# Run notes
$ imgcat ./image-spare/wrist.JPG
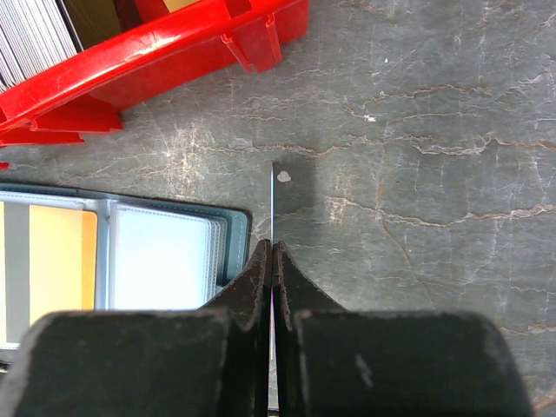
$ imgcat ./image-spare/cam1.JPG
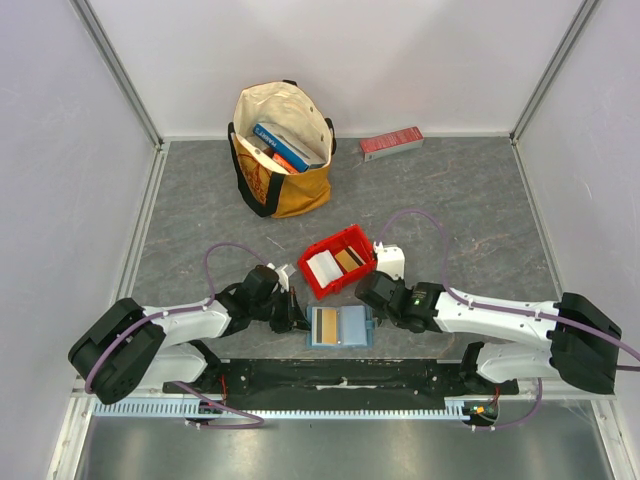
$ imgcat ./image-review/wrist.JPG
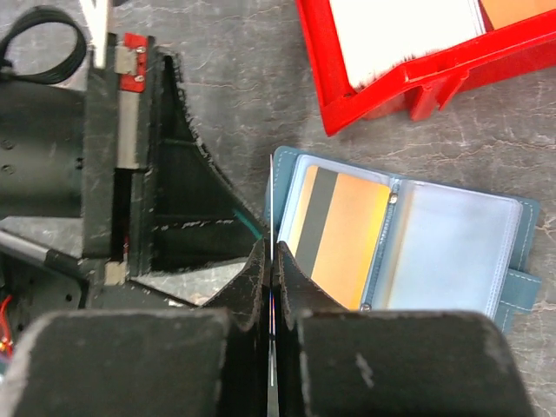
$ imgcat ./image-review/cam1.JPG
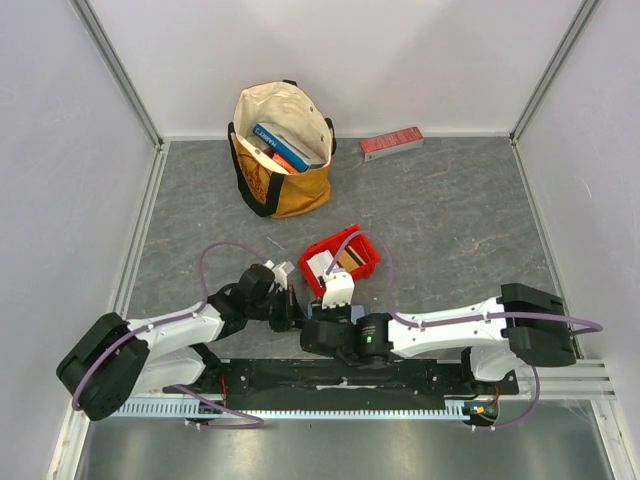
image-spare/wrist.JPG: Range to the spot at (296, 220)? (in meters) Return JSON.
{"estimate_m": 0.194}
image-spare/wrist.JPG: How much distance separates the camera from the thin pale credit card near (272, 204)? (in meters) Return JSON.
{"estimate_m": 0.192}
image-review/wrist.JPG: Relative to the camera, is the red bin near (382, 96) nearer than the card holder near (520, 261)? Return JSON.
{"estimate": true}
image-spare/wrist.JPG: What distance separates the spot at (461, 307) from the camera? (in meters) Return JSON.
{"estimate_m": 0.198}
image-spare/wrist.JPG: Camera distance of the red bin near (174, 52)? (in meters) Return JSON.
{"estimate_m": 0.108}
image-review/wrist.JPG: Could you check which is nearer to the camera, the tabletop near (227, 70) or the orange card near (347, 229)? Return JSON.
{"estimate": "orange card"}
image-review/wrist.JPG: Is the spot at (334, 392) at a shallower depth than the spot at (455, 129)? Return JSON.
{"estimate": true}
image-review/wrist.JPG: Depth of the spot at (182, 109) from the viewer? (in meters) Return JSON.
{"estimate_m": 0.147}
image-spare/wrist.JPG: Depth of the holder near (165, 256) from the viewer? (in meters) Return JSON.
{"estimate_m": 0.185}
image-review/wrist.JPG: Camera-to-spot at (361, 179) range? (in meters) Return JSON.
{"estimate_m": 0.207}
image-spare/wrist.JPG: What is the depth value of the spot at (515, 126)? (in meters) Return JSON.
{"estimate_m": 0.178}
